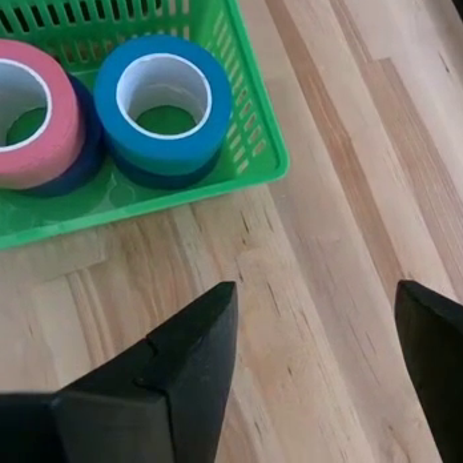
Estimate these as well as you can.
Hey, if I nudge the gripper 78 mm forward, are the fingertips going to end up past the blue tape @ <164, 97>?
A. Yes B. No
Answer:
B
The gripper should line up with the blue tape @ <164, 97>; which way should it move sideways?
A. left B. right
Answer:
A
